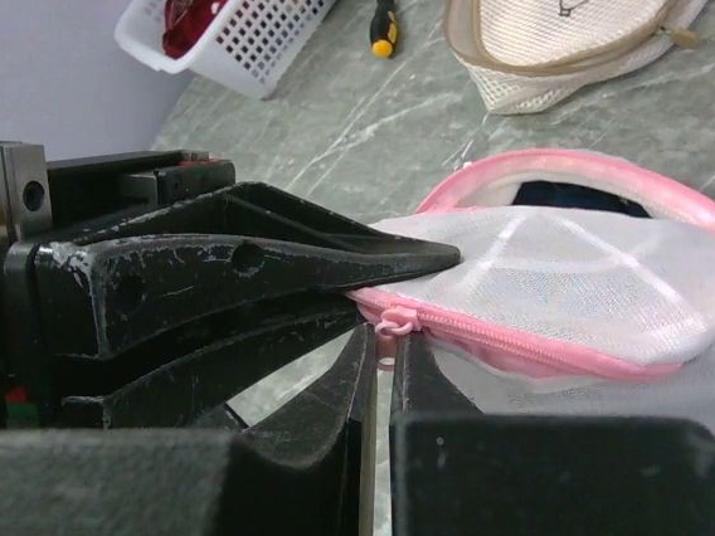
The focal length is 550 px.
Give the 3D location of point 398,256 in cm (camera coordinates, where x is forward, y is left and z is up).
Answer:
(17.0, -1.3, 0.4)

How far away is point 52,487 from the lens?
0.109 feet

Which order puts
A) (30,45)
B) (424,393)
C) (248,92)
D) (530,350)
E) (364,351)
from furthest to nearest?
(30,45) → (248,92) → (530,350) → (364,351) → (424,393)

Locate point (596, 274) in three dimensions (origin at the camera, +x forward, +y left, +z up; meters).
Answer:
(0.161, -0.074, -0.002)

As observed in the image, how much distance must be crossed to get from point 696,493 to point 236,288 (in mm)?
120

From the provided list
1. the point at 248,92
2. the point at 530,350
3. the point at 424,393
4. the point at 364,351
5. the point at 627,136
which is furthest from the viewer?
the point at 248,92

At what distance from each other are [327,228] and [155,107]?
676 millimetres

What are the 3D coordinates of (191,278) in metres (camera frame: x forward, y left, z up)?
(0.128, 0.037, -0.002)

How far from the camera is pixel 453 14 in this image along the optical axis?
417 millimetres

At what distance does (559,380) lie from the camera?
0.147 m

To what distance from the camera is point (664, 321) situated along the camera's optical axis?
0.473 feet

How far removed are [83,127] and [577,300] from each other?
74.0 cm

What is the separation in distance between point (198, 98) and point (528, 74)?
0.507 meters

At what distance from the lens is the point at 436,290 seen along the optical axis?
0.531 feet

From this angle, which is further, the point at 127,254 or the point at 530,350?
the point at 530,350

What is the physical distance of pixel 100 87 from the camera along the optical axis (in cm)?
73.3

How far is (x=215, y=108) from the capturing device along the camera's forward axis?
0.691 m

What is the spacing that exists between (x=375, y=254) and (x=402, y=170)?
28.4 cm

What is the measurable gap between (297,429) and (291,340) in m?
0.077

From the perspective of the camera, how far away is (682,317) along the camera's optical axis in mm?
144

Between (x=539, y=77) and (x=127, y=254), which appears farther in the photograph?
(x=539, y=77)

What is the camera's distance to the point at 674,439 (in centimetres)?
3.1

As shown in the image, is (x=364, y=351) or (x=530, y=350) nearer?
(x=364, y=351)
